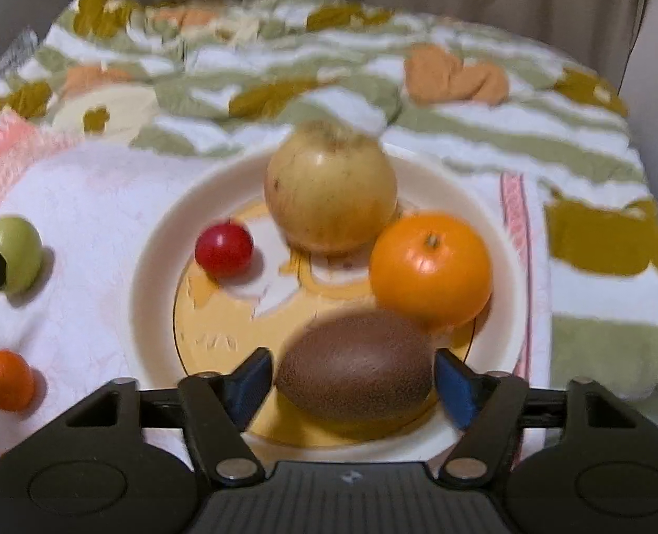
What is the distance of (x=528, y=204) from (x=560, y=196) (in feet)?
0.921

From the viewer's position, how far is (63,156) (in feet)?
1.094

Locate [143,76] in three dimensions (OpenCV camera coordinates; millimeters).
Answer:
(-443, -445, 770)

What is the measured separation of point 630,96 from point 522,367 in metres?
1.099

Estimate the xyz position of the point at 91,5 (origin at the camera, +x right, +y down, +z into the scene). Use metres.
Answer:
(-0.726, -0.777, 0.812)

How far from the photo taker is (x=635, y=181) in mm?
491

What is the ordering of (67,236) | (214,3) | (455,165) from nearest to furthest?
(67,236)
(455,165)
(214,3)

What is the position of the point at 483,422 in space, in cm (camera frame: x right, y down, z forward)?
(3.1, 3.2, 7.1)

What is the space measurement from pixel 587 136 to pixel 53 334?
31.13 inches

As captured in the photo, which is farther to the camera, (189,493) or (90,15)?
(90,15)

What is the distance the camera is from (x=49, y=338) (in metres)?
0.202

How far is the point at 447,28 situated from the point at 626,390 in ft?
3.145

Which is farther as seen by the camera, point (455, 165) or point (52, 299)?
point (455, 165)

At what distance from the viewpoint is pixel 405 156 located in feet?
0.752

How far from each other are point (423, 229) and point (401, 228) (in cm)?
1.1

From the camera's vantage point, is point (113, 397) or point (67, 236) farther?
point (67, 236)

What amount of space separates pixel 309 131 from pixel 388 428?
150 mm

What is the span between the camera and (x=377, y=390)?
0.387ft

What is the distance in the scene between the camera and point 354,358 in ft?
0.399

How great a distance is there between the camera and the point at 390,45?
774 millimetres

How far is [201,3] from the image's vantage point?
1.068 meters

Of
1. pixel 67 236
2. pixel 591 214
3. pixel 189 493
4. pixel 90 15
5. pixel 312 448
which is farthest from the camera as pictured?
pixel 90 15

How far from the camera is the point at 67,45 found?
0.823m
